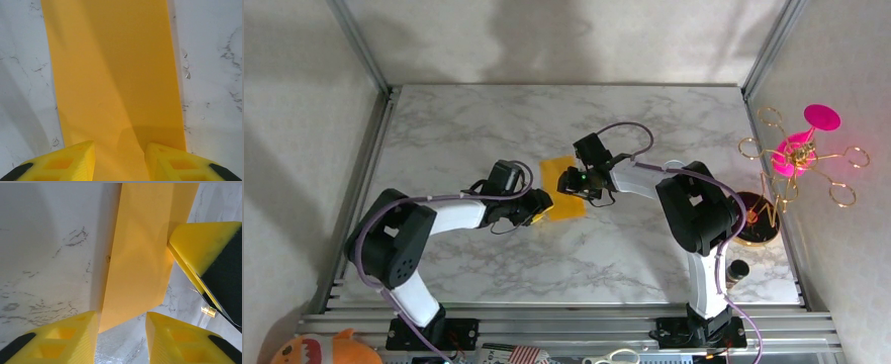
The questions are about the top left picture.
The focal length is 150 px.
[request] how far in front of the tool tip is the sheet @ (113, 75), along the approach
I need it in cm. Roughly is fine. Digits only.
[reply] 2
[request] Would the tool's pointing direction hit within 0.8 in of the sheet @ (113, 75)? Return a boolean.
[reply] false
